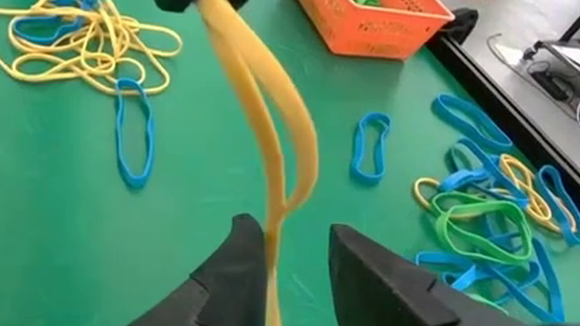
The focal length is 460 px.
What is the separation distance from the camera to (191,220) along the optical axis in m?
0.242

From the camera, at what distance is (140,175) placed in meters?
0.245

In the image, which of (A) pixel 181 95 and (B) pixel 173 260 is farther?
(A) pixel 181 95

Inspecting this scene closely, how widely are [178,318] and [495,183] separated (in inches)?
13.13

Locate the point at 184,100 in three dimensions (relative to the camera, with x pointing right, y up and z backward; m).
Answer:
(-0.073, 0.043, -0.306)

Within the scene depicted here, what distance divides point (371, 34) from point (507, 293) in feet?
0.763

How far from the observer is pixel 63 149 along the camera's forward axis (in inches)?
9.62

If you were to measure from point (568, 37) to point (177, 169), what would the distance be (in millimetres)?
3351

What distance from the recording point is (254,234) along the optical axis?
0.096m

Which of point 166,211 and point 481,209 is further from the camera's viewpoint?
point 481,209

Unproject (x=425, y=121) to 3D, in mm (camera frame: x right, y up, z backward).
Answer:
(113, 35, -391)

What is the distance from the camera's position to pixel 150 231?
22.9 cm

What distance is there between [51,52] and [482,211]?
0.306 metres

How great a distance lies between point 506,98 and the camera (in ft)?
1.408

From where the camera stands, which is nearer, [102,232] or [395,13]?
[102,232]

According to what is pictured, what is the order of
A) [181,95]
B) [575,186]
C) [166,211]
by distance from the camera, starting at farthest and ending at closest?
[575,186] > [181,95] > [166,211]

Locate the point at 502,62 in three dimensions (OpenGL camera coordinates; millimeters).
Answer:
(1231, 589, -2737)

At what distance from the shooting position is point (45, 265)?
7.81 inches

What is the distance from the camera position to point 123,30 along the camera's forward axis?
0.317 m

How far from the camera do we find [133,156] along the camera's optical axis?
258mm

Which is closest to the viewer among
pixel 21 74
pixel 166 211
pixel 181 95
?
pixel 166 211

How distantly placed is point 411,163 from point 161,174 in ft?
0.607

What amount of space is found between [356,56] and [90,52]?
0.773 ft
